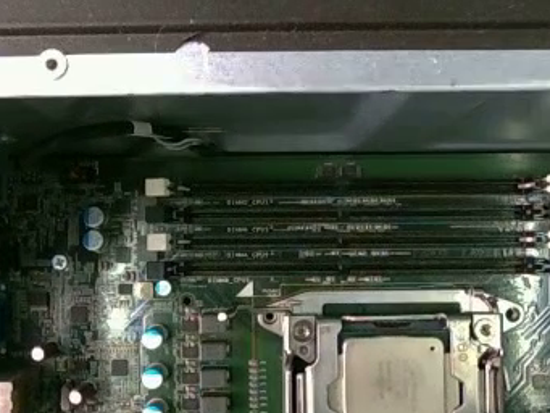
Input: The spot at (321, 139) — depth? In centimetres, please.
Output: 23.2
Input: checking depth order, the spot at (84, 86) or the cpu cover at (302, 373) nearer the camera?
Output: spot at (84, 86)
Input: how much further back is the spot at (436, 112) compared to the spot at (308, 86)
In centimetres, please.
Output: 8.3
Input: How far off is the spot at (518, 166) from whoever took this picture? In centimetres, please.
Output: 24.9
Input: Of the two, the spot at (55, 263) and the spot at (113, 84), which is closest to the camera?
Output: spot at (113, 84)
